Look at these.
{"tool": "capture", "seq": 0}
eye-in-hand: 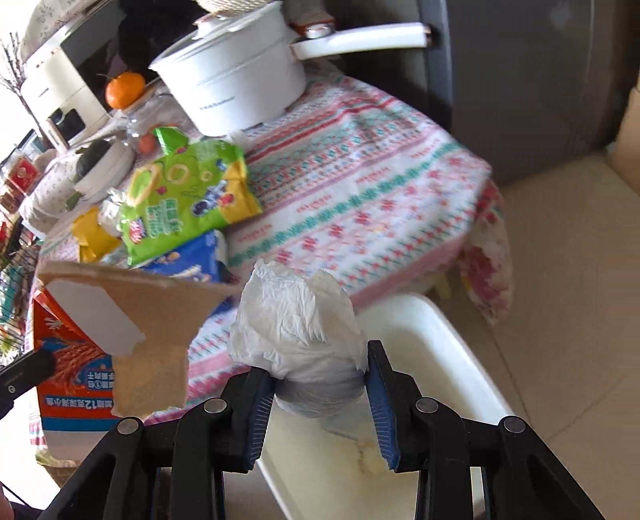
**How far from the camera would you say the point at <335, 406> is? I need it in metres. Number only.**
0.106

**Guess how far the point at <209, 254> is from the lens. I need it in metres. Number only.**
0.265

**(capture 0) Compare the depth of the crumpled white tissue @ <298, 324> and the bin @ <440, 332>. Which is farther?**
bin

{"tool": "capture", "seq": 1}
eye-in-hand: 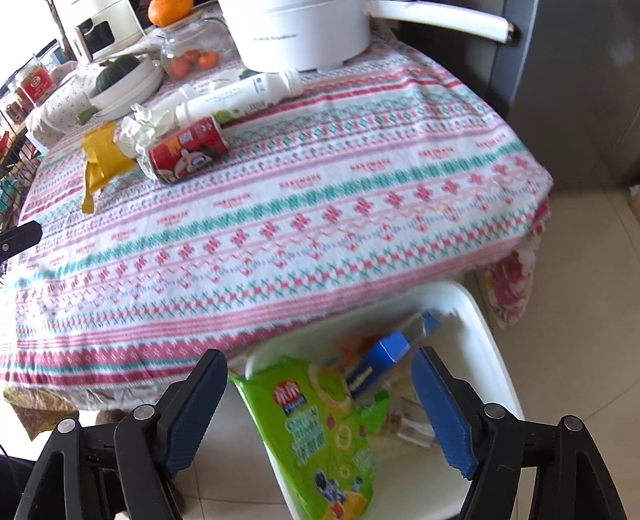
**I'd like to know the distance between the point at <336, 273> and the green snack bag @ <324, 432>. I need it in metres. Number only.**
0.143

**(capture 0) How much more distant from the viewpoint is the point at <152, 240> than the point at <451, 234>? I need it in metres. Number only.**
0.053

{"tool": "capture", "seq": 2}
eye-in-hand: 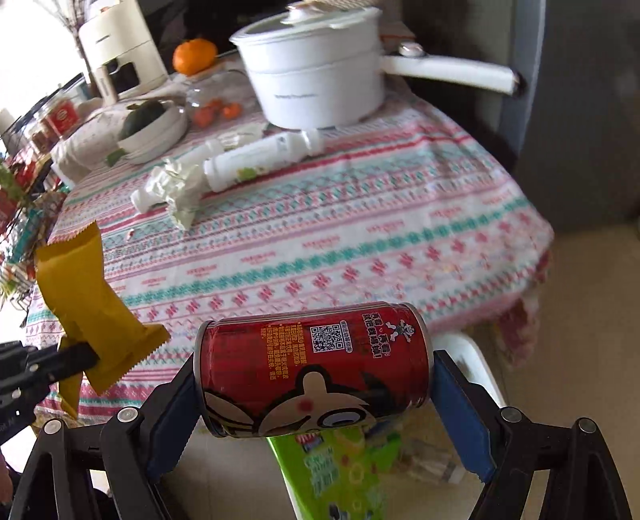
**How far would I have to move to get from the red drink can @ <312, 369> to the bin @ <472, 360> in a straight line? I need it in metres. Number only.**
0.216

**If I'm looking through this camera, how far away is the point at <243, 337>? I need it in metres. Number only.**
0.094

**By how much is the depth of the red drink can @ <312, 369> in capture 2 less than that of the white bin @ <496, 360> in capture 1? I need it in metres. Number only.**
0.106

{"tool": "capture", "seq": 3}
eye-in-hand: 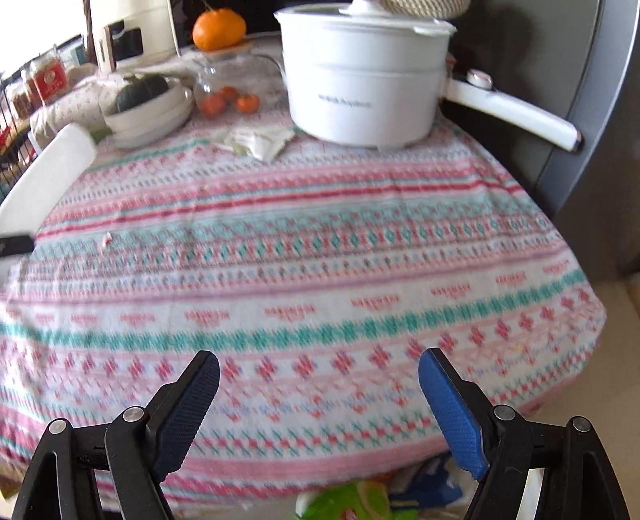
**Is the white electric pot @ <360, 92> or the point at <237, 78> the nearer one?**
white electric pot @ <360, 92>

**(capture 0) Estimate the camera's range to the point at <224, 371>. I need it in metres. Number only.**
0.223

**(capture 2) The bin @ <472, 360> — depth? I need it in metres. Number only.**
0.234

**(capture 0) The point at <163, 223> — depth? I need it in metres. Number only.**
0.277

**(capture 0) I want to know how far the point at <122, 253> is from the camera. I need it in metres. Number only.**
0.331

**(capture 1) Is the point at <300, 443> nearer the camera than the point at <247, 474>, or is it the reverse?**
point at <300, 443>

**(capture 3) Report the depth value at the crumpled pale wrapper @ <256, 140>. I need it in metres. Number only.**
0.328

